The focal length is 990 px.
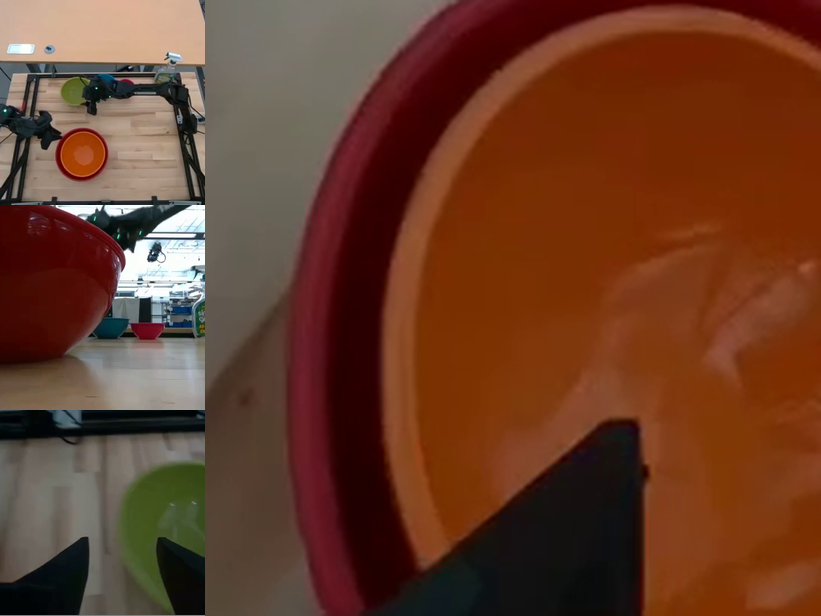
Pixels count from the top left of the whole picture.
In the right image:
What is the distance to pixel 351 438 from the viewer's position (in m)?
0.209

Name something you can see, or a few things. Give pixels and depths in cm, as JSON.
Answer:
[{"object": "orange bowl", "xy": [725, 314], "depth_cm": 31.4}]

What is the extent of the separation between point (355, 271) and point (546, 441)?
95 mm

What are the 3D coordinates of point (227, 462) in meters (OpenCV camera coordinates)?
(-0.077, 0.043, 0.290)

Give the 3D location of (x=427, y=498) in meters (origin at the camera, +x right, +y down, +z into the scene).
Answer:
(-0.016, 0.039, 0.207)

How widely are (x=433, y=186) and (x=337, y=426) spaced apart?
0.187 ft

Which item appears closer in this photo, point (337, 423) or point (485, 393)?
point (337, 423)

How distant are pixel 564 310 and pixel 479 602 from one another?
0.234m

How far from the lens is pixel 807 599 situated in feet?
0.906

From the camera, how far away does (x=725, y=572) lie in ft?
0.935

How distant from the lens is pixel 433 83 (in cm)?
23.7

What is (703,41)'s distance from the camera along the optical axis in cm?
27.1

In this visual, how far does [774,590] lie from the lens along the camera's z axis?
281mm

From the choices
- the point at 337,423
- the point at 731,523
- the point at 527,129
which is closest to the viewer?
the point at 337,423

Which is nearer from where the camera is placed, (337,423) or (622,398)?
(337,423)

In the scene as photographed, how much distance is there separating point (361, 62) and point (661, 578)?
197 mm

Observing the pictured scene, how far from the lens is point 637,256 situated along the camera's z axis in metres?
0.308

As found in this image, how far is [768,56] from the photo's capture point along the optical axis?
278 mm
